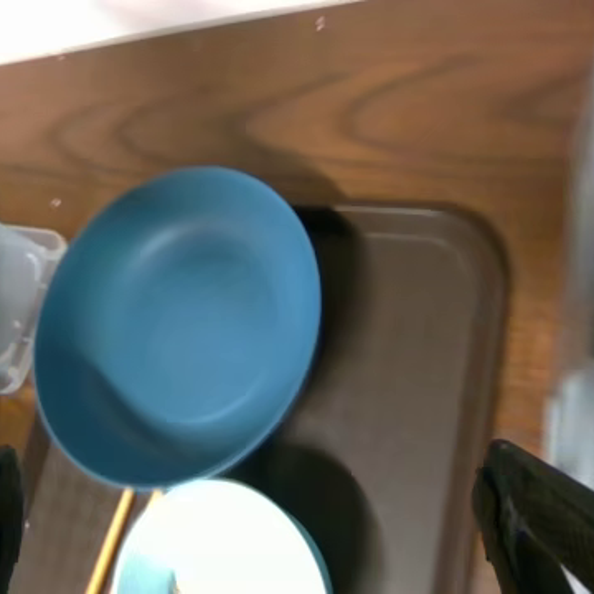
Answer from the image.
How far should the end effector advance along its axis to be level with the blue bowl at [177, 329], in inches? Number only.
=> 10.0
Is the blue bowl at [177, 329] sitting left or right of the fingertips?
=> left
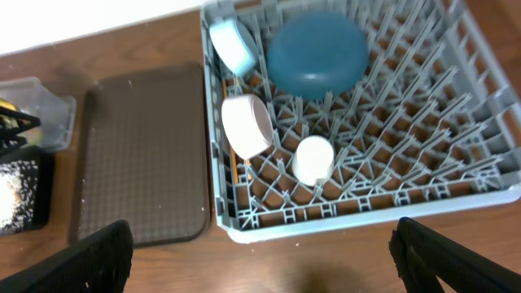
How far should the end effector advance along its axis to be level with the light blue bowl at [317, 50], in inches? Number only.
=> 16.8
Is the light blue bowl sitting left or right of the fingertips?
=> right
